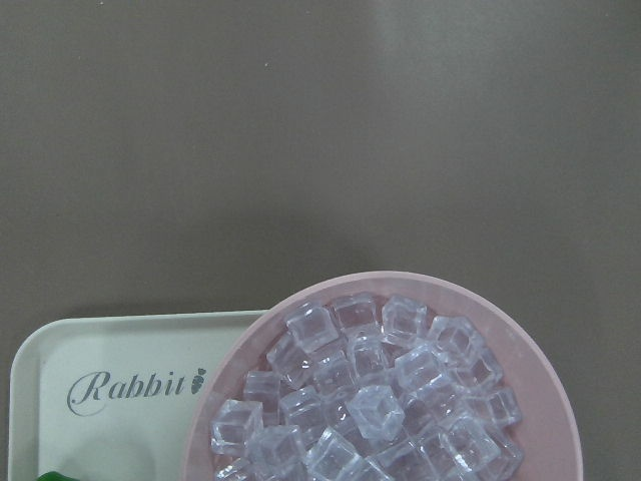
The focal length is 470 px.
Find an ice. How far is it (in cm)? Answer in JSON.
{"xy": [236, 421], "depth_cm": 24.8}
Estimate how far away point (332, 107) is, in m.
0.345
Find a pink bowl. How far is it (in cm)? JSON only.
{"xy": [546, 433], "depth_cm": 25.3}
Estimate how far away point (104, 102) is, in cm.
32.6
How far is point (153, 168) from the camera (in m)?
0.325
